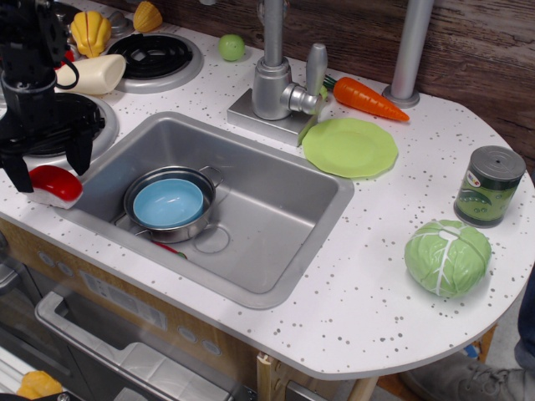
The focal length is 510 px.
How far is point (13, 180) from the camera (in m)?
0.44
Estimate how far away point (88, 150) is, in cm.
47.2
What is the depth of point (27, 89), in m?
0.39
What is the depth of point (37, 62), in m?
0.38
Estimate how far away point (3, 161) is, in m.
0.42
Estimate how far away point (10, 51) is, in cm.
37.4
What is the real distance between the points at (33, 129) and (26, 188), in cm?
6.2
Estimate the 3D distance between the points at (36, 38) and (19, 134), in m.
0.08
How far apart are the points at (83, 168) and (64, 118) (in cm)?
5.8
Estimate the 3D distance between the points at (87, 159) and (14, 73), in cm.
11.0
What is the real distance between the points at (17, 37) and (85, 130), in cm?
10.2
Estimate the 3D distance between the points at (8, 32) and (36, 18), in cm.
4.3
